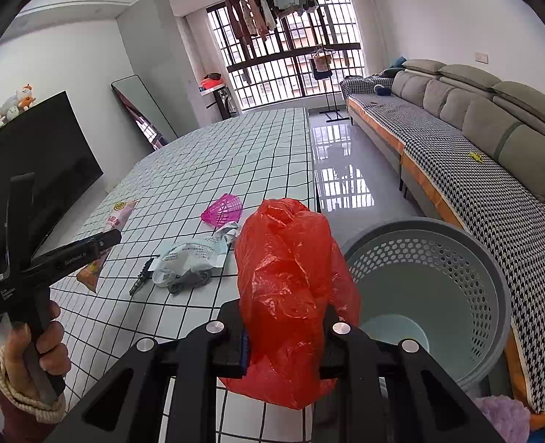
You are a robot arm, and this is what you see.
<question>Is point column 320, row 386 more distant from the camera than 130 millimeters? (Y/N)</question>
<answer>N</answer>
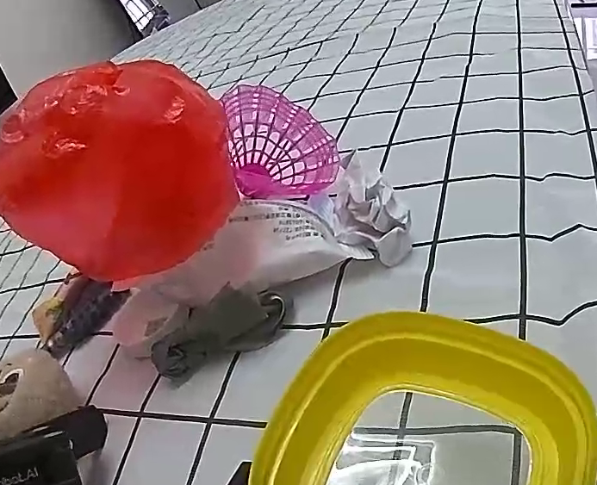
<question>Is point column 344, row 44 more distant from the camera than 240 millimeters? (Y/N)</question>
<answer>Y</answer>
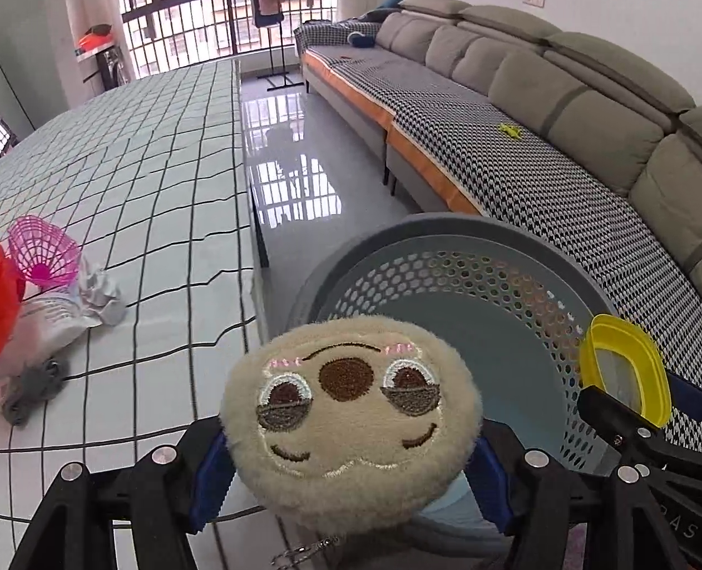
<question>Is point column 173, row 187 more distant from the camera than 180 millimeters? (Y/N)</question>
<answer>Y</answer>
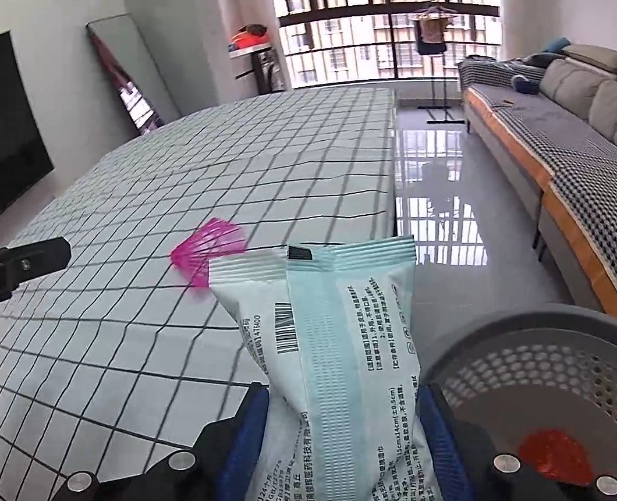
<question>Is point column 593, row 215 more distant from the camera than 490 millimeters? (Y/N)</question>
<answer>Y</answer>
